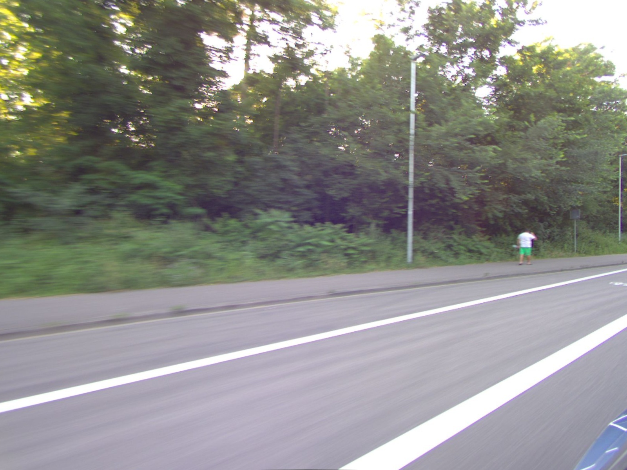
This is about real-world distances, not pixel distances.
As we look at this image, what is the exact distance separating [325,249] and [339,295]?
4.81 m

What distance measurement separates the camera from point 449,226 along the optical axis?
2074 cm

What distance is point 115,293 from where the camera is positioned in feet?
28.8

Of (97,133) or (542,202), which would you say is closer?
(97,133)

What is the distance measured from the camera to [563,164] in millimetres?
23658

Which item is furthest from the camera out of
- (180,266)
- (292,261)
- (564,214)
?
(564,214)

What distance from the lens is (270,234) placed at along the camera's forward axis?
541 inches

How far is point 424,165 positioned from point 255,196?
8291 millimetres

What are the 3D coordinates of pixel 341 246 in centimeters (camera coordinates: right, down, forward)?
(106, 43, 1470)

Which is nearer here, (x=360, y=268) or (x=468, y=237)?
(x=360, y=268)

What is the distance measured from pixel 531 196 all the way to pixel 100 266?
22145 mm

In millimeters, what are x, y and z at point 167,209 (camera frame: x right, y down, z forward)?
(-5865, -978, 15545)

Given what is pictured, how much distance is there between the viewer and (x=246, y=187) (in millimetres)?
15187

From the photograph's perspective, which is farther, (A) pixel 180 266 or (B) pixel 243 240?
(B) pixel 243 240

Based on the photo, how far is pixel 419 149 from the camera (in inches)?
720

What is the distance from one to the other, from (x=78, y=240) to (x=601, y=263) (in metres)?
22.9

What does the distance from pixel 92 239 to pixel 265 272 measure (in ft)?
16.4

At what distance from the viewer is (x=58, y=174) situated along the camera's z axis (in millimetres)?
20289

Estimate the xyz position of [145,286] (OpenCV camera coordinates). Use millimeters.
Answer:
(-4156, 1238, 9601)

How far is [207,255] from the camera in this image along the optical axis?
12.1 meters

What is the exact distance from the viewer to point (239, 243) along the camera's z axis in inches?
550

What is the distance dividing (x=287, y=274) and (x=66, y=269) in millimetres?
5897

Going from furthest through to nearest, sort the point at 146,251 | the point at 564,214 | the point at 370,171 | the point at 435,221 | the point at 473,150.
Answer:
the point at 564,214 > the point at 435,221 > the point at 473,150 > the point at 370,171 > the point at 146,251
